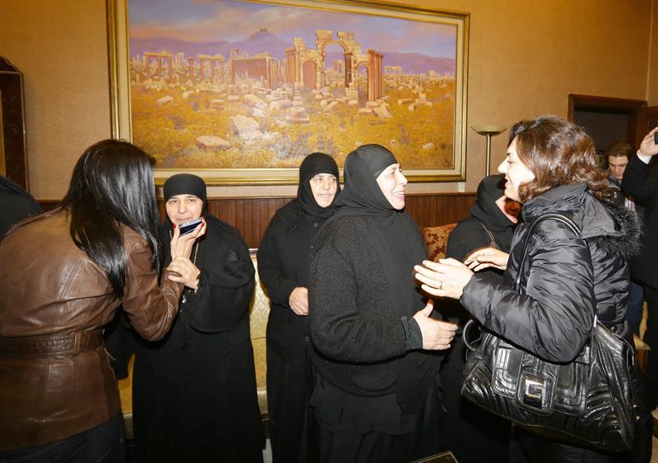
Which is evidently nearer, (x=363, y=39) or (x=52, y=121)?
(x=52, y=121)

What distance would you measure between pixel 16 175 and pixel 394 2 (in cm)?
441

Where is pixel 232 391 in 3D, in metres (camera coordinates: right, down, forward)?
(-0.54, 0.89, 2.20)

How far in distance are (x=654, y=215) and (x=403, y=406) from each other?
268 cm

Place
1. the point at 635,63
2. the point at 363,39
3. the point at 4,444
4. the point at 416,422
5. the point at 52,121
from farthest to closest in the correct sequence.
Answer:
the point at 635,63
the point at 363,39
the point at 52,121
the point at 416,422
the point at 4,444

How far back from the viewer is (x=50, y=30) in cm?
371

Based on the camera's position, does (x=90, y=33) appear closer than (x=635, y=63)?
Yes

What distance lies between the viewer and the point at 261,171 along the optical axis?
14.4ft

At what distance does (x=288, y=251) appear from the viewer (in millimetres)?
2449

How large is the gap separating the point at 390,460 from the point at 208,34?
4192mm

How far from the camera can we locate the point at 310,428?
1.87 meters

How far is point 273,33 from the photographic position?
14.2ft

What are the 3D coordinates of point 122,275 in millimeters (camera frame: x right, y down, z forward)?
(-677, 146, 1304)

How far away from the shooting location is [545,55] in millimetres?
5488

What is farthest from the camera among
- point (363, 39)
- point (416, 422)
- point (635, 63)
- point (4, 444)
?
point (635, 63)

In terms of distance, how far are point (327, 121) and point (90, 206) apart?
356 cm

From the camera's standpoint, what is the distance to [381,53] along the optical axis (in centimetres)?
477

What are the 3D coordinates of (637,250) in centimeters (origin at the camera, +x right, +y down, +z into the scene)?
(97, 6, 124)

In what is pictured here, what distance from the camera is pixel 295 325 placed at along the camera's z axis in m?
2.32

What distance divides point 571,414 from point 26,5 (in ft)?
16.3

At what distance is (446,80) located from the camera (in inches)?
199

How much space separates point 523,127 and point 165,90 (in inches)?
145

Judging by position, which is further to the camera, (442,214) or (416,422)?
(442,214)
